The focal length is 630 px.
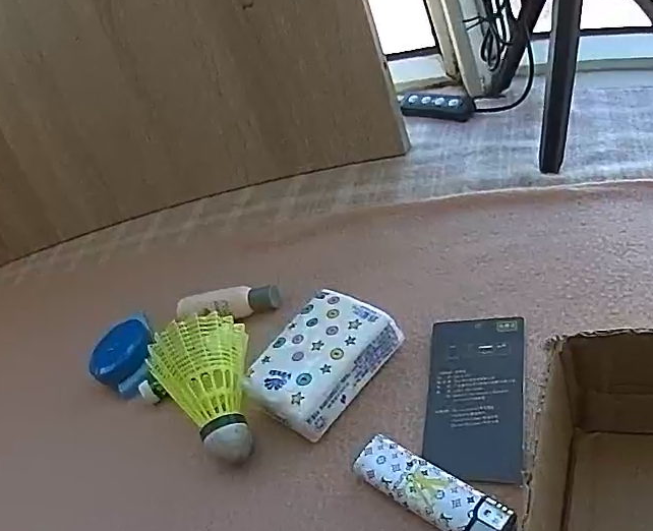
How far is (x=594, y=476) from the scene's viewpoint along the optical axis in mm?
235

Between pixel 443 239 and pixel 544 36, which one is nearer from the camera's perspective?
pixel 443 239

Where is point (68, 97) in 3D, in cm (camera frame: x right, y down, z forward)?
(-23.8, -16.6, 53.3)

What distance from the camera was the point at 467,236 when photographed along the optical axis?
1.271 ft

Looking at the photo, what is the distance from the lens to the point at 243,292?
0.405 m

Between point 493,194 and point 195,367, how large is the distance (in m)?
0.217

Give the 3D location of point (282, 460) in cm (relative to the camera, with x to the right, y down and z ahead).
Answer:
(-2.4, 9.9, 31.5)

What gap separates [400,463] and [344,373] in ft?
0.187

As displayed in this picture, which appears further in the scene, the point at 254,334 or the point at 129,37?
the point at 129,37

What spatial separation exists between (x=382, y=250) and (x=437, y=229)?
1.48 inches

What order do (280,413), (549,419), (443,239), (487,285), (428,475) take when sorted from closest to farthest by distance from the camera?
1. (549,419)
2. (428,475)
3. (280,413)
4. (487,285)
5. (443,239)

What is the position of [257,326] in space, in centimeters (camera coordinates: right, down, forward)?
(-4.4, 3.7, 40.0)

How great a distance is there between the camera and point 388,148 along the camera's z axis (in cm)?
49.2

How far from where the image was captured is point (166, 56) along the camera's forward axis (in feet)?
1.608

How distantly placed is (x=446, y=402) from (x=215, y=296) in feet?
0.584

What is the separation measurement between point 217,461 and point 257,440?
0.087 ft

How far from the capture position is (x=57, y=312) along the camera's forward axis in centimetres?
53.8

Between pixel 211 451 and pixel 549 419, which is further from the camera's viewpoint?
pixel 211 451

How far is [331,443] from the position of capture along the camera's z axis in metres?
0.312

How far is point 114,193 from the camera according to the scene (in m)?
0.587

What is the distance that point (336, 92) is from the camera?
474mm

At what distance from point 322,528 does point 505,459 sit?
92 mm

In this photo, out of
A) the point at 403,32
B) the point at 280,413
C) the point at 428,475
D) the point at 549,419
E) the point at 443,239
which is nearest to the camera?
the point at 549,419
